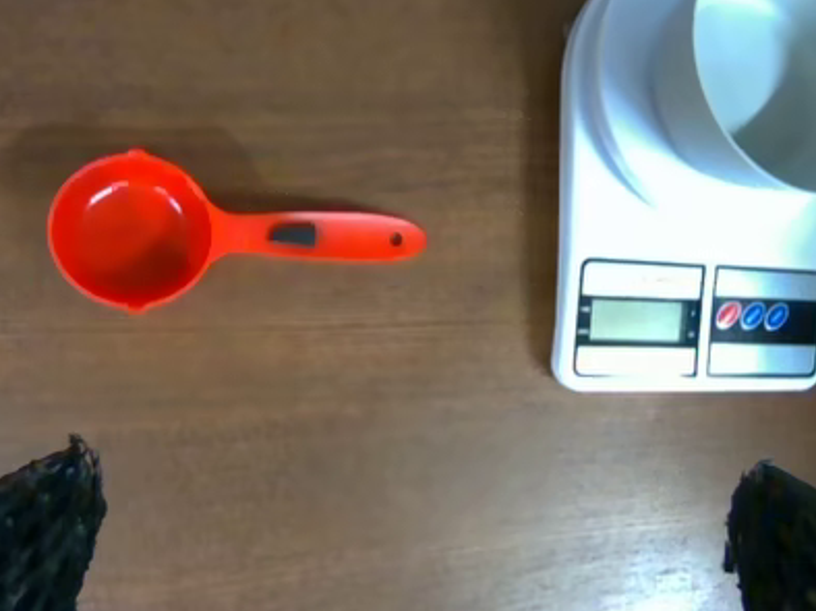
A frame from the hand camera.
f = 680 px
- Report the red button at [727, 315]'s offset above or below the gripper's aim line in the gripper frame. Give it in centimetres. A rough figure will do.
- Down: 10 cm.
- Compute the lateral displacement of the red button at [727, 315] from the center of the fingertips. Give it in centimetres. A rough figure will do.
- Right: 15 cm.
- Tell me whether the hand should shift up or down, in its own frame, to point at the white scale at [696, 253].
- Down.
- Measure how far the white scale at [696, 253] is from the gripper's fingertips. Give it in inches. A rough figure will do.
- About 11 in.
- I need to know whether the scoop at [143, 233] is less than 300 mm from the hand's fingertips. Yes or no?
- Yes.
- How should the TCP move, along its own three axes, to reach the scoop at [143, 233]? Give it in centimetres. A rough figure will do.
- Left: 12 cm, down: 4 cm, forward: 18 cm.
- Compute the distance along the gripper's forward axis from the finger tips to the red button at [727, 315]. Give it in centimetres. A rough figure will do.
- About 22 cm.
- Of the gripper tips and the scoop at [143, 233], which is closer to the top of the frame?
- The scoop at [143, 233].
